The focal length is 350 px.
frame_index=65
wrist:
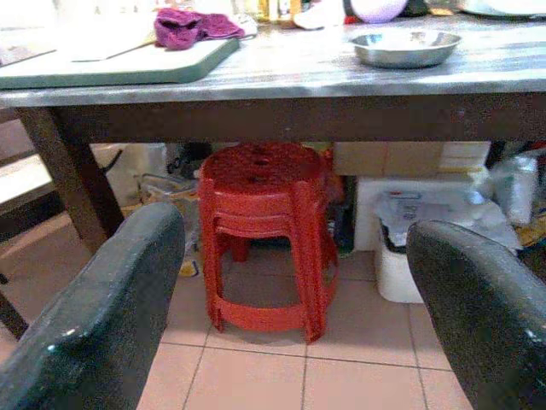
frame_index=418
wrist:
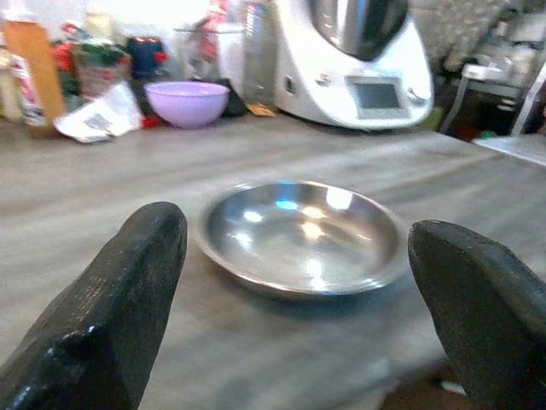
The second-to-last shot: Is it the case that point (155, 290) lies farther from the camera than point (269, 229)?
no
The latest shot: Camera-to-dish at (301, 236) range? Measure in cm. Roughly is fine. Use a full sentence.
The dish at (301, 236) has a depth from the camera of 30 centimetres.
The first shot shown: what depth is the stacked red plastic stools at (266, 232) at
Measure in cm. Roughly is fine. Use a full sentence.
The range from the camera to the stacked red plastic stools at (266, 232) is 77 centimetres.
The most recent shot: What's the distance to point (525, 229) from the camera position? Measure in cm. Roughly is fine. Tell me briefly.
The photo places point (525, 229) at a depth of 35 centimetres.
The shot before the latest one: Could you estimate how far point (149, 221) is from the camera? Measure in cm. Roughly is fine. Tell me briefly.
The z-distance from the camera to point (149, 221) is 8 centimetres.
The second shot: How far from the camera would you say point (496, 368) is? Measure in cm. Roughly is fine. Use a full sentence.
The distance between the camera and point (496, 368) comes out to 7 centimetres.
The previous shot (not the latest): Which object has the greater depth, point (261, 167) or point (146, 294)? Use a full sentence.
Depth comparison of point (261, 167) and point (146, 294): the farther is point (261, 167).
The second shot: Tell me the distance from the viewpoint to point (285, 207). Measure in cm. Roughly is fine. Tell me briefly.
The distance between the lens and point (285, 207) is 32 centimetres.
